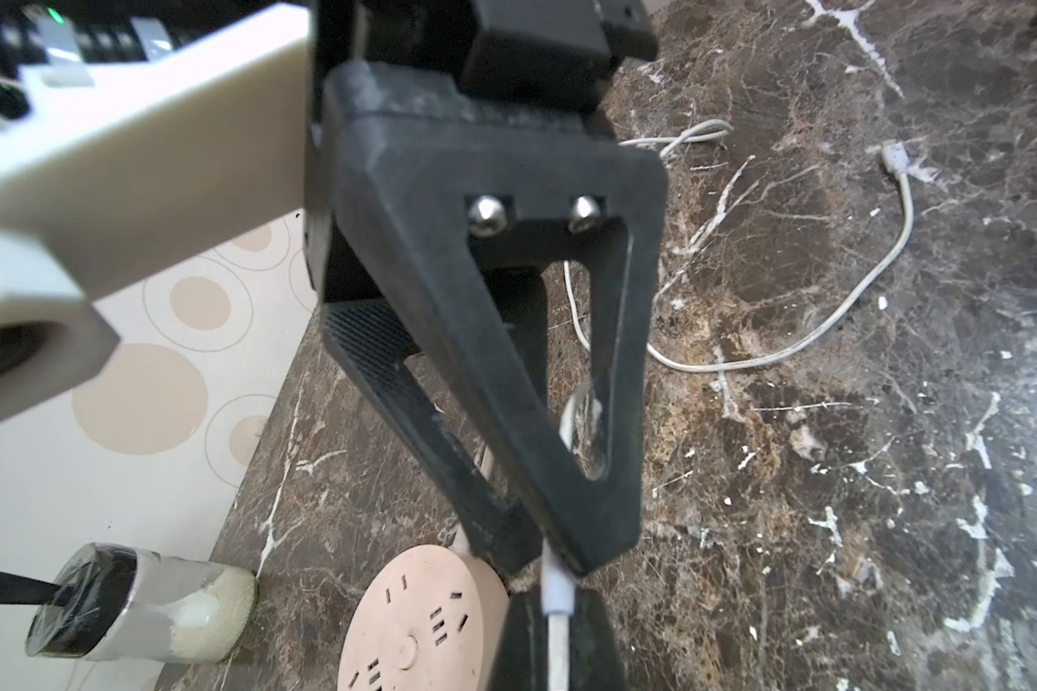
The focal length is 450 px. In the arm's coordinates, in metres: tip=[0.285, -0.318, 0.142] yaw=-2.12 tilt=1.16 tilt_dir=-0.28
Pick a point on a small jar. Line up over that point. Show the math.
Small jar: at (140, 603)
Going straight down, the gripper lands at: (721, 650)
Offset right in the picture ≈ -0.359 m
Offset up in the picture ≈ 0.033 m
Picture right, in the arm's axes = (cos(yaw), sin(yaw)) = (cos(-2.12), sin(-2.12)) = (-0.522, -0.853)
Picture up, in the arm's axes = (-sin(yaw), cos(yaw)) = (0.853, -0.522)
Move = offset right * picture right + offset up * picture up = -0.359 * (-0.522, -0.853) + 0.033 * (0.853, -0.522) = (0.216, 0.289) m
New position = tip + move = (0.285, -0.318) + (0.216, 0.289) = (0.501, -0.029) m
Length of the move = sqrt(0.216^2 + 0.289^2) = 0.361 m
Lined up already (within 0.02 m)? 0.361 >= 0.02, so no
